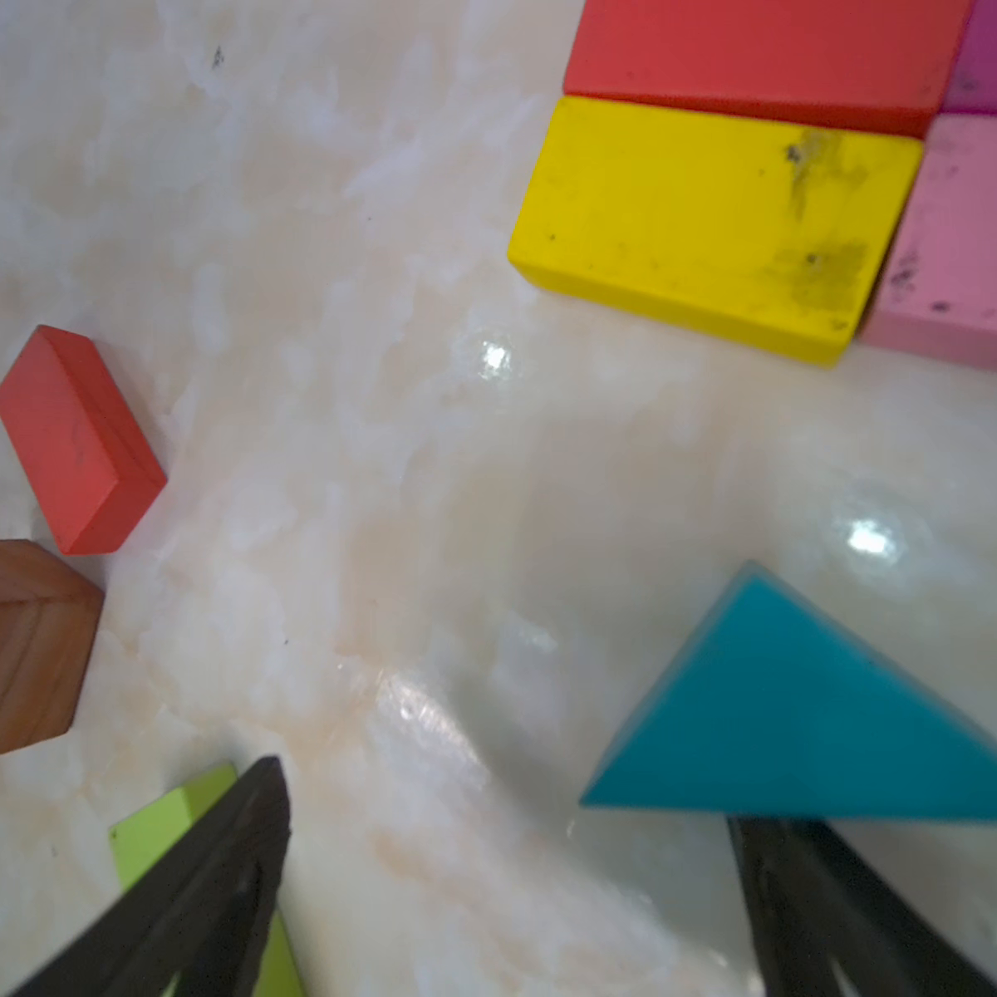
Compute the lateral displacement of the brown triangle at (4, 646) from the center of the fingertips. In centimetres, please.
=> 13.3 cm to the left or so.
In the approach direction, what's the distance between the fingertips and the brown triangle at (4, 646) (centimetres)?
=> 4.9 cm from the fingertips.
